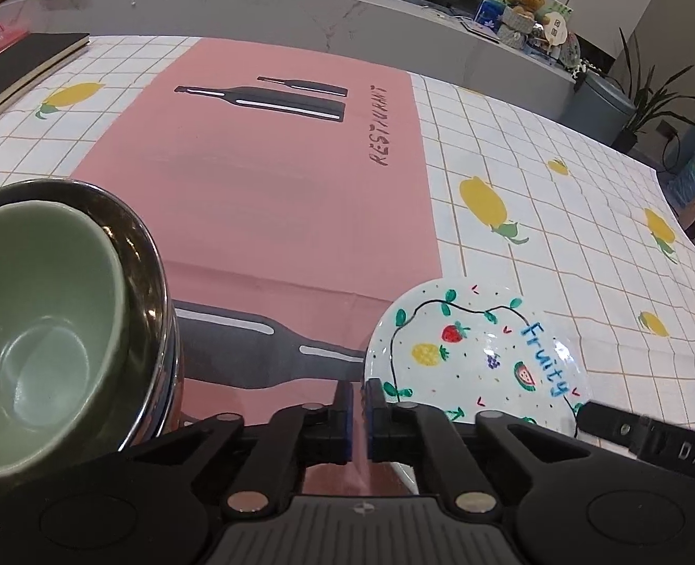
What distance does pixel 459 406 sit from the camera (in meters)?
0.18

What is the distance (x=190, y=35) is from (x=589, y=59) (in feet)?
5.67

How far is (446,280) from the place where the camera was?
21.8cm

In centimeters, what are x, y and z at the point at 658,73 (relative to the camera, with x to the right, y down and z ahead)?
(147.4, -103.0, 121.2)

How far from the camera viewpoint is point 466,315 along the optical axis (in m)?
0.21

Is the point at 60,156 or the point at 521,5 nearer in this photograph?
the point at 60,156

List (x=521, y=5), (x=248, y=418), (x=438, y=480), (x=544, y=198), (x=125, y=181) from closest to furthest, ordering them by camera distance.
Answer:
(x=438, y=480)
(x=248, y=418)
(x=125, y=181)
(x=544, y=198)
(x=521, y=5)

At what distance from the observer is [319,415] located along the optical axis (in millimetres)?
102

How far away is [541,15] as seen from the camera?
1.17 metres

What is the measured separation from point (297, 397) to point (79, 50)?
514 mm

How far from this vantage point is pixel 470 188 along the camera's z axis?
13.11 inches

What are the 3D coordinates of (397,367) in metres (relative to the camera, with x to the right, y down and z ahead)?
(0.024, 0.041, 0.184)

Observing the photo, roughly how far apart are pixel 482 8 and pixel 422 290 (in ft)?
5.34

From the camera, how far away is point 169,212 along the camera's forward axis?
0.24m

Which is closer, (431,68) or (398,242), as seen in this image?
(398,242)

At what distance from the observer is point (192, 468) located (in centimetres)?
6.7

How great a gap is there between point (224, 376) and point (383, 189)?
18.7 cm

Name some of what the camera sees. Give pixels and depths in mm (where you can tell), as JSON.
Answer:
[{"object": "green bowl", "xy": [23, 334]}, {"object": "steel bowl", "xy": [146, 281], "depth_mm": 105}]
